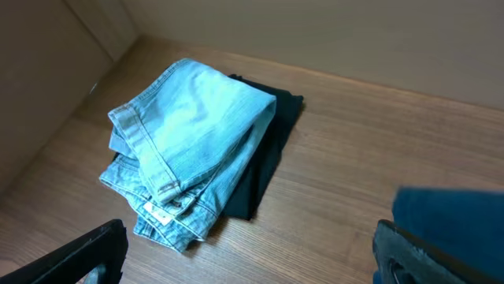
The width of the garment @ (191, 125) is 23.6 cm.
The distance between the lens and the garment @ (191, 125) is 42.3 cm.
